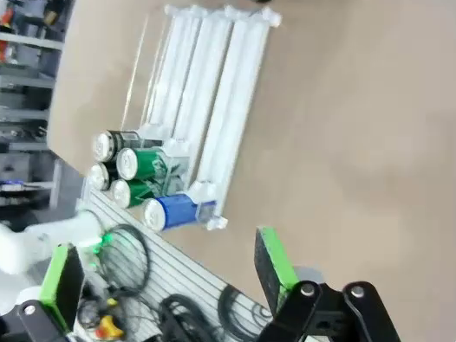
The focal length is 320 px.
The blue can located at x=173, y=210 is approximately 1.9 in in width.
